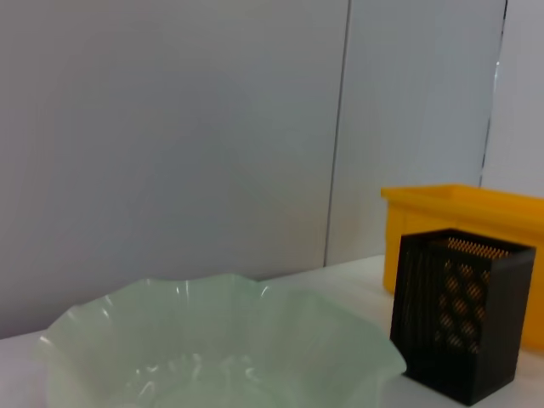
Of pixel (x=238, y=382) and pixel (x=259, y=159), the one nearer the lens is pixel (x=238, y=382).
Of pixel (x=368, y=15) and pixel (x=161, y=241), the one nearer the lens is pixel (x=161, y=241).
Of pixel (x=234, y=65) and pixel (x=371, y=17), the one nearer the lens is pixel (x=234, y=65).
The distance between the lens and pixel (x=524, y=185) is 880 mm.
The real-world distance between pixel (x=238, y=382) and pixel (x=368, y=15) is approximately 476 mm.
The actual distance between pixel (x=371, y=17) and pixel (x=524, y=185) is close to 431 mm.
